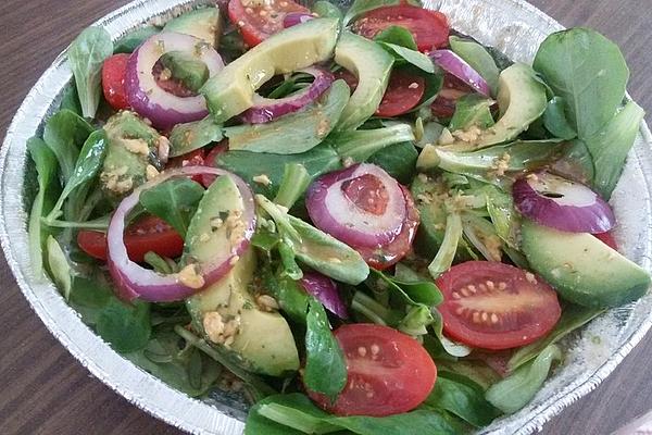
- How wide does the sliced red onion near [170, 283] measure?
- Around 6.0 centimeters.
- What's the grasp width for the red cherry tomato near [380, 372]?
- Around 3.4 centimeters.
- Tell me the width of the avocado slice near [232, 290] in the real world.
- Around 2.5 centimeters.
